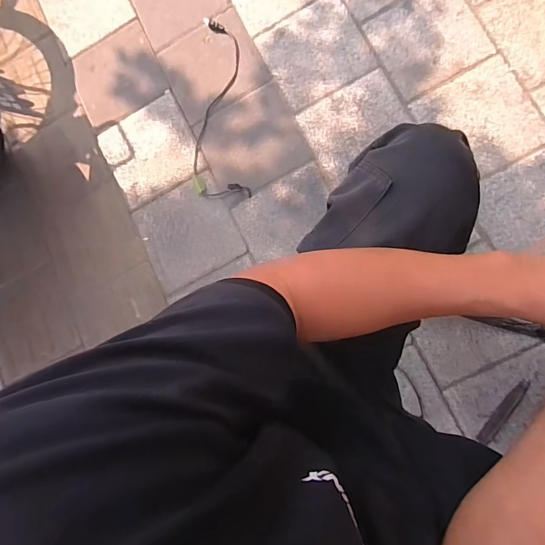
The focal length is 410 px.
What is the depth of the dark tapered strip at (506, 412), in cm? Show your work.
Edges: (525, 380), (481, 443)
Physical span ~ 16.4 cm
Span in pixels = sqrt((525 - 481)**2 + (443 - 380)**2) = 77 px
Distance = focal length * physical span / span in pixels = 410 * 16.4 / 77 = 87.3 cm
